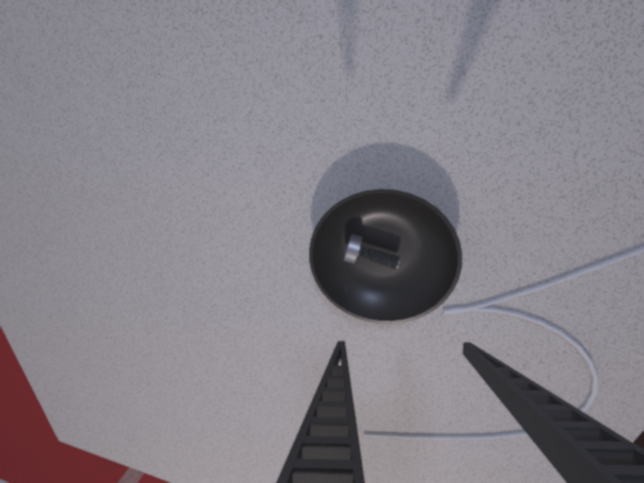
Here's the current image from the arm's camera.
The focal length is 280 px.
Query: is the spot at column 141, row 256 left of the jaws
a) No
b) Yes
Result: b)
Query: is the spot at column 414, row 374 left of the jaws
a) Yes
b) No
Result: b)
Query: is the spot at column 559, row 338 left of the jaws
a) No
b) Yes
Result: a)
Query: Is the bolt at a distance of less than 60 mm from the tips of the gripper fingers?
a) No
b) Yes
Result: a)
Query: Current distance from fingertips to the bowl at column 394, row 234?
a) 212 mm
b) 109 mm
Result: b)
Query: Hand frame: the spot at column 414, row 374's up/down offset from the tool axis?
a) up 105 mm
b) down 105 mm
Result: b)
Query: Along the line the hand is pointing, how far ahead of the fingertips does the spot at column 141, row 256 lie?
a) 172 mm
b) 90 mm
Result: a)
